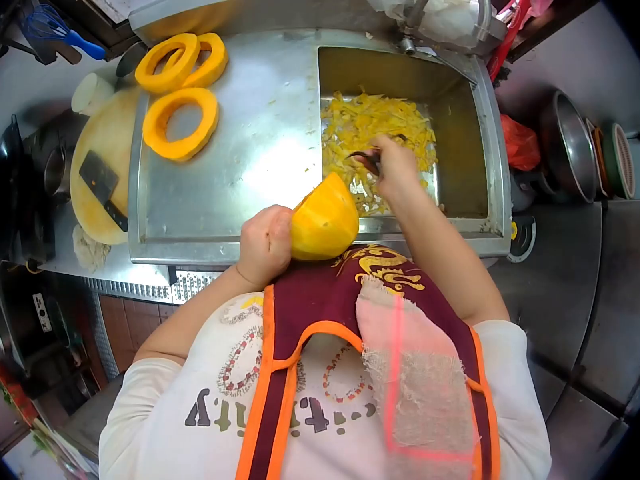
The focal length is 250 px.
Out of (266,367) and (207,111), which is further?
(207,111)

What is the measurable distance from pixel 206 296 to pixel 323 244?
0.162 metres

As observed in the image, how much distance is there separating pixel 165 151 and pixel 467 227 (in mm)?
587

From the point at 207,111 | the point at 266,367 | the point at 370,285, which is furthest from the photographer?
the point at 207,111

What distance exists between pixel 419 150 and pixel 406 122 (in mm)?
87

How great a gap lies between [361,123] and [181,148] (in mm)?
462

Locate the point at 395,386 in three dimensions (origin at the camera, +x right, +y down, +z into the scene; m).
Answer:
(0.050, 0.095, 0.135)

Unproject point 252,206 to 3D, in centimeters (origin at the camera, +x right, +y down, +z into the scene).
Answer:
(-11.3, -5.6, 40.4)

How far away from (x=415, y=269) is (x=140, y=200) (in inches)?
19.09

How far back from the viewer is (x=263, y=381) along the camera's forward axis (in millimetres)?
154

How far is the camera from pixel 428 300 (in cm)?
19.6

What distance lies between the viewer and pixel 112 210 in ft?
1.359

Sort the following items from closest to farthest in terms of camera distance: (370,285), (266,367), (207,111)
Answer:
1. (266,367)
2. (370,285)
3. (207,111)

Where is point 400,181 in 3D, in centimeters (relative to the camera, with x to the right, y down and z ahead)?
(10.5, -7.4, 30.1)

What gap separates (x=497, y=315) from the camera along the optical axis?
229mm

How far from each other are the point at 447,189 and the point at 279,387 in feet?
2.071

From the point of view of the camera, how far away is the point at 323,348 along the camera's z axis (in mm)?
184

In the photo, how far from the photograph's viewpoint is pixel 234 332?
196mm

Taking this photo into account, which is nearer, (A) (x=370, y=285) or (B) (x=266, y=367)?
(B) (x=266, y=367)

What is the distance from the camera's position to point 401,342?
0.499 feet

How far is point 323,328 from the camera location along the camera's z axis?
15.8 centimetres

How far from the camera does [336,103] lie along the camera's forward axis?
604 millimetres
